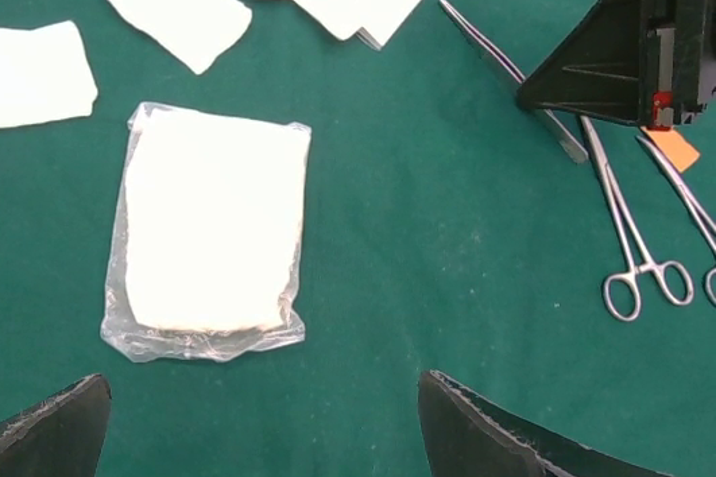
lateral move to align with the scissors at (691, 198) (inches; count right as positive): +10.6
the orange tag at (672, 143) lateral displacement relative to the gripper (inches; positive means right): +10.3
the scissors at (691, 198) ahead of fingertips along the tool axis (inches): 7.5
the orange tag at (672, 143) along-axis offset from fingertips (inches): 8.9
